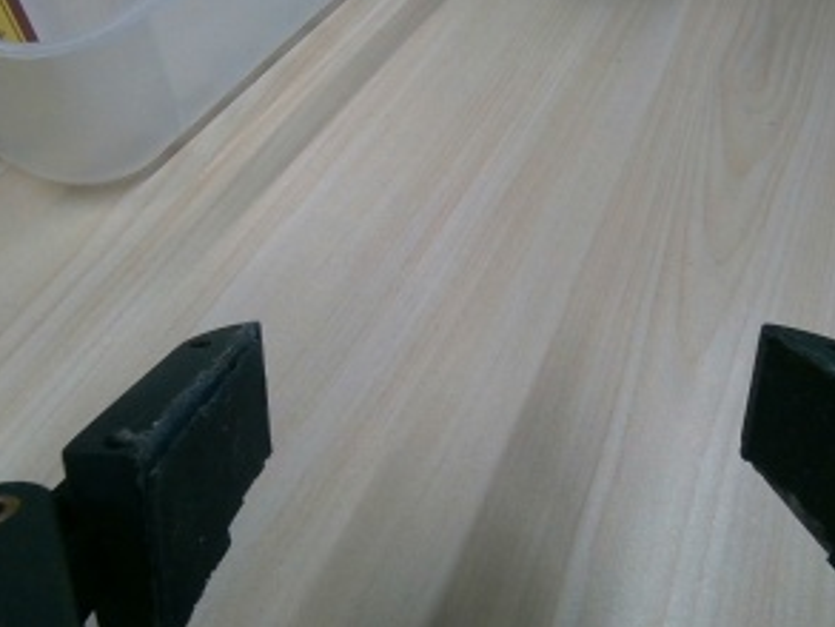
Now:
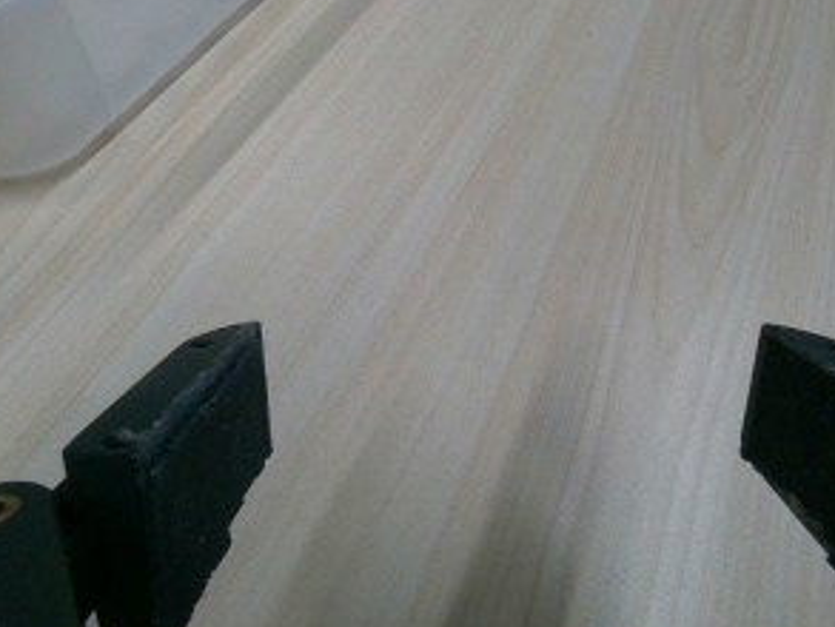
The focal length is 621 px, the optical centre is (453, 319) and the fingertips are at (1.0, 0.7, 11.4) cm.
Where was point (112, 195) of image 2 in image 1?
[179, 201]
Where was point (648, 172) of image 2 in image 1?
[673, 191]
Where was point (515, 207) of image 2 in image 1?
[548, 221]
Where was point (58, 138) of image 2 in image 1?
[133, 149]
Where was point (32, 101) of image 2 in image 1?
[115, 116]
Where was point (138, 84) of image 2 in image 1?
[204, 102]
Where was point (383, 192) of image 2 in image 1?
[425, 204]
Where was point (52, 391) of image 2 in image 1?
[125, 377]
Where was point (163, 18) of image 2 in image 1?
[231, 43]
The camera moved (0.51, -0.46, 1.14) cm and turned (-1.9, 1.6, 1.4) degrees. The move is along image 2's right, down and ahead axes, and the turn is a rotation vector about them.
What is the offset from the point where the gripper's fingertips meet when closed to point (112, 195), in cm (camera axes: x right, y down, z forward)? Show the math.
In image 1: (179, 201)
Lens distortion: small
Without the rotation = (179, 201) rotated by (1.9, -1.6, -1.4) degrees = (153, 185)
Disparity in x = 153 - 112 = 41 px
Pixels from centre = 153 - 453 = -300 px
Depth = (focal length · move right - pixels from centre · move ahead) / disparity = (621 · 0.51 - (-300) · 1.14) / 41 = (316.71 - (-342)) / 41 = 658.71 / 41 = 16.1 cm
Right of the camera = (x - centre x) · depth / focal length = (112 - 453) · 16.1 / 621 = -8.8 cm
Down from the camera = (y - centre y) · depth / focal length = (195 - 319) · 16.1 / 621 = -3.2 cm
Offset = (right, down, depth) - fingertips = (-8.8, -3.2, 16.1) - (1.0, 0.7, 11.4) = (-9.8, -3.9, 4.7) cm
Between the fingers? no
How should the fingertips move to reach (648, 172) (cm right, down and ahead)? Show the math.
In image 1: (673, 191)
Lens distortion: small
Without the rotation = (673, 191) rotated by (1.9, -1.6, -1.4) degrees = (652, 166)
Disparity in y = 166 - 172 = -6 px, too small to triangulate
Depth by eye ≈ 19.4 cm
Right of the camera = (x - centre x) · depth / focal length = (648 - 453) · 19.4 / 621 = 6.1 cm
Down from the camera = (y - centre y) · depth / focal length = (172 - 319) · 19.4 / 621 = -4.6 cm
Offset = (right, down, depth) - fingertips = (6.1, -4.6, 19.4) - (1.0, 0.7, 11.4) = (5.1, -5.3, 8.0) cm
Between the fingers? no
